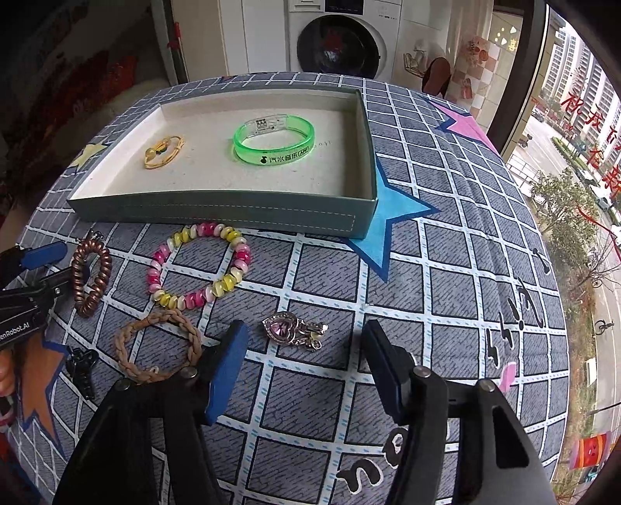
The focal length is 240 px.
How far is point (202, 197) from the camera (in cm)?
13.6
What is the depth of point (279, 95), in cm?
24.6
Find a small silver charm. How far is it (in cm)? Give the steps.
Location: (285, 328)
Endpoints: (262, 320), (319, 340)
Size in the image = √((319 - 262)² + (340 - 320)²) = 60 px
Actual size ≈ 3.2 cm
Distance from the camera = focal length · actual size / size in the image = 240 · 3.2 / 60 = 12.8 cm
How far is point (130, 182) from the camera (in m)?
0.20
